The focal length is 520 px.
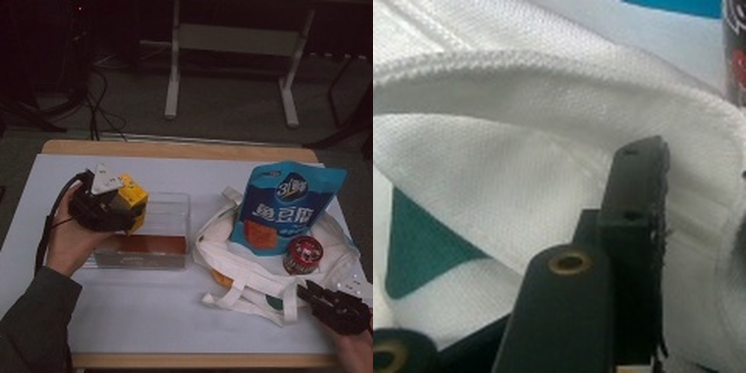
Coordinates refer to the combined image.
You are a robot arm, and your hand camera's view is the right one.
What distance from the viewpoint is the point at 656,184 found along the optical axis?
0.267ft

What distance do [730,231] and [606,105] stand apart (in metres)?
0.033

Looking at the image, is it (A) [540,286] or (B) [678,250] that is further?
(B) [678,250]

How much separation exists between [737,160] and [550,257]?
41 millimetres

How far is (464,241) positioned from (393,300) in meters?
0.020

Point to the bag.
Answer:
(512, 100)

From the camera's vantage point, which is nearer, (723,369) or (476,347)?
(476,347)

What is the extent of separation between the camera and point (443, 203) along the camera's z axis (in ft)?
0.346

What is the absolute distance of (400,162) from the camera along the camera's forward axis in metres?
0.105

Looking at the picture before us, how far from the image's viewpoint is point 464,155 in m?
0.103

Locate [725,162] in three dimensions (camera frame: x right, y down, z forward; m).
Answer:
(0.031, -0.004, 0.093)

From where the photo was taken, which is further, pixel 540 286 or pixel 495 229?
pixel 495 229

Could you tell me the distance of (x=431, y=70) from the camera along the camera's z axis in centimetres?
7.3

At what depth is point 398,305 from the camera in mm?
115

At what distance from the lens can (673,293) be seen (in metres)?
0.095

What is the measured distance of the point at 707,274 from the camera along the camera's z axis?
90mm

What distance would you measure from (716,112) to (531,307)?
50 millimetres

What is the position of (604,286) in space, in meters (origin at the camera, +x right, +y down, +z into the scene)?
(0.006, 0.013, 0.066)
